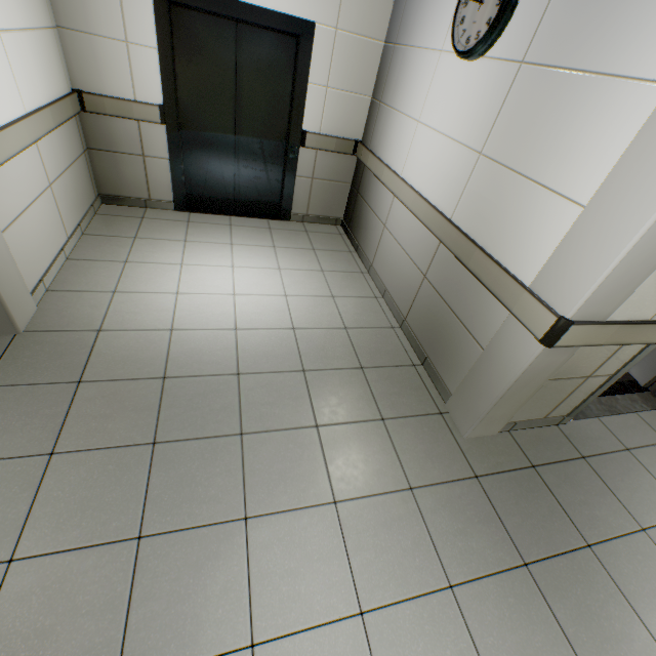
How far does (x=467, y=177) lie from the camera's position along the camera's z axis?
2387mm

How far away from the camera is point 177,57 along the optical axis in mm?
3354

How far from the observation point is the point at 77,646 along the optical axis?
50.8 inches

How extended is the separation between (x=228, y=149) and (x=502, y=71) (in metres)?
3.07

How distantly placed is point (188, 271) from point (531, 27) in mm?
3157

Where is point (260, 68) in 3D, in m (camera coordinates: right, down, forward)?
(-0.73, -2.83, 3.57)

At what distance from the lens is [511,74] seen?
6.62ft

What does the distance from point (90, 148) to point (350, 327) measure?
3.46 metres

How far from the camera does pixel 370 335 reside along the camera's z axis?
3.10 meters

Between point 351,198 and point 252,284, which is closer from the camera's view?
point 252,284

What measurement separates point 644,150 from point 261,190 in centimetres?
393

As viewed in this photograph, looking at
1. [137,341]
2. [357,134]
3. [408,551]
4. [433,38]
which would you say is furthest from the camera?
[357,134]

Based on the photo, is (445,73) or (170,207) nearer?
(445,73)

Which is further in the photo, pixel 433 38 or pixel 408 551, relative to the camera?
pixel 433 38

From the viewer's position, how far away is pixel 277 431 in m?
2.16

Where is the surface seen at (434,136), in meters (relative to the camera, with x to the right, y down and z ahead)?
(0.89, -1.61, 2.76)

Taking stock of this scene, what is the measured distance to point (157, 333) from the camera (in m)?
2.59

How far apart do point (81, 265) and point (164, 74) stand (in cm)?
210

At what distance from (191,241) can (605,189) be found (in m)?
3.62

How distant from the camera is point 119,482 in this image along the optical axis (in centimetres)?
175

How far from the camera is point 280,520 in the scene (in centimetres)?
177

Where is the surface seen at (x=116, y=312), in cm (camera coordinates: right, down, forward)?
(-173, -13, 268)

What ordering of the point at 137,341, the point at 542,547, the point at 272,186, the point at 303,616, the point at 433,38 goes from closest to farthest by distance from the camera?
the point at 303,616 < the point at 542,547 < the point at 137,341 < the point at 433,38 < the point at 272,186
